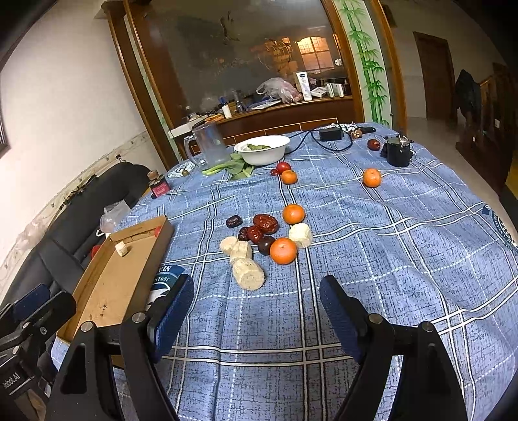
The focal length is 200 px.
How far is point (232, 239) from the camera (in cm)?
29.2
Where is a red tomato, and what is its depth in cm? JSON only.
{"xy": [283, 165], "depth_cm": 43.1}
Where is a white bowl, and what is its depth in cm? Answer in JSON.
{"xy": [265, 157], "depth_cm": 47.6}
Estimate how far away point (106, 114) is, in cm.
110.2
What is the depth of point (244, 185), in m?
0.433
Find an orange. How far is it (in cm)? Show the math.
Pixel: (283, 250)
Endpoints: (269, 250), (297, 250)
Size in the image = 297 - 269 = 28 px
Actual size ≈ 3.4 cm
Distance = focal length * actual size / size in the image = 200 * 3.4 / 28 = 24.3 cm
